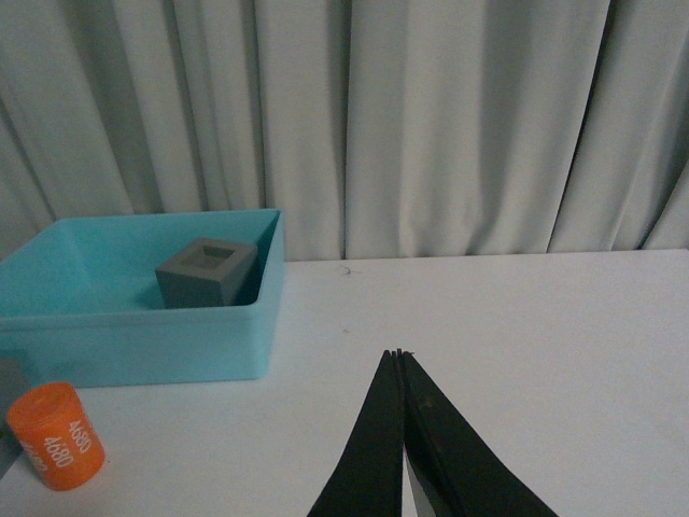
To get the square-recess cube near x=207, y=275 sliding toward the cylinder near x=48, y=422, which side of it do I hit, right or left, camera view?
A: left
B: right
B: right
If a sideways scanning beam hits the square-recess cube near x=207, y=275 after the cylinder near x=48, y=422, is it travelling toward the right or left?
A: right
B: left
A: right
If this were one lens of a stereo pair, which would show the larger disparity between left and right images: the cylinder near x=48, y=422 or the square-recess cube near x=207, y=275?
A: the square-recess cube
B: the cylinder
B: the cylinder
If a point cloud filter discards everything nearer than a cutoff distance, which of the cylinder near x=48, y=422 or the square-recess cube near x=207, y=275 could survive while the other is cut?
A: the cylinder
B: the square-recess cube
B: the square-recess cube
